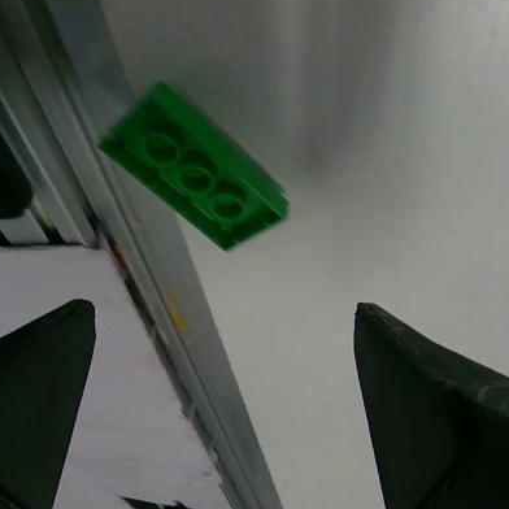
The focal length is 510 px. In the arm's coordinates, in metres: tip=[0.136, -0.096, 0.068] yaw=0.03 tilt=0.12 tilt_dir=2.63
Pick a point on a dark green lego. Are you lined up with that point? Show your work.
Dark green lego: pixel (166, 143)
Where the gripper would land: (240, 201)
Error right in the picture: about -0.024 m
Error up in the picture: about 0.021 m
Picture right, in the arm's axes = (cos(yaw), sin(yaw)) = (cos(0.03), sin(0.03)) = (1.000, 0.030)
Picture up, in the arm's axes = (-sin(yaw), cos(yaw)) = (-0.030, 1.000)
Move = error right * picture right + error up * picture up = -0.024 * (1.000, 0.030) + 0.021 * (-0.030, 1.000) = (-0.025, 0.020) m
Goal = tip + move = (0.136, -0.096) + (-0.025, 0.020) = (0.111, -0.076) m
Length of the move = sqrt((-0.025)^2 + 0.020^2) = 0.032 m
Lined up (within 0.02 m)? 0.032 >= 0.02, so no
